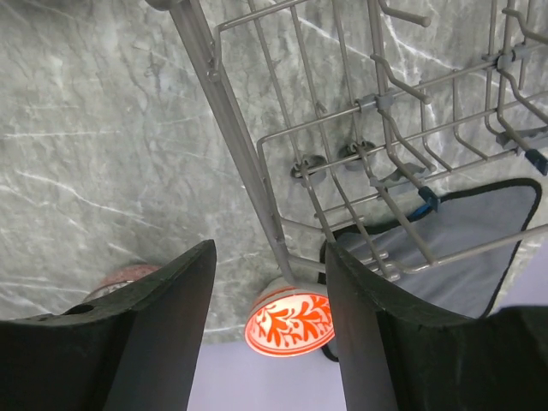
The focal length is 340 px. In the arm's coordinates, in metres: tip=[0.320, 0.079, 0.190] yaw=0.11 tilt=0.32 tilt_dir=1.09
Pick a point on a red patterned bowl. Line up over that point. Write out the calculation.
Red patterned bowl: at (288, 324)
Spot straight below the gripper: (239, 110)
Error right in the image ≈ 0.040 m
Error up in the image ≈ -0.277 m
Image right, in the arm's axes = (cos(yaw), sin(yaw)) = (cos(0.11), sin(0.11)) = (0.994, 0.110)
Image up, in the arm's axes = (-sin(yaw), cos(yaw)) = (-0.110, 0.994)
Move = error right * image right + error up * image up = 0.040 * (0.994, 0.110) + (-0.277) * (-0.110, 0.994) = (0.070, -0.271) m
New position = tip + move = (0.320, 0.079) + (0.070, -0.271) = (0.390, -0.192) m
Distance to move = sqrt(0.070^2 + (-0.271)^2) = 0.280 m
Already lined up (within 0.02 m)? 0.280 >= 0.02, so no
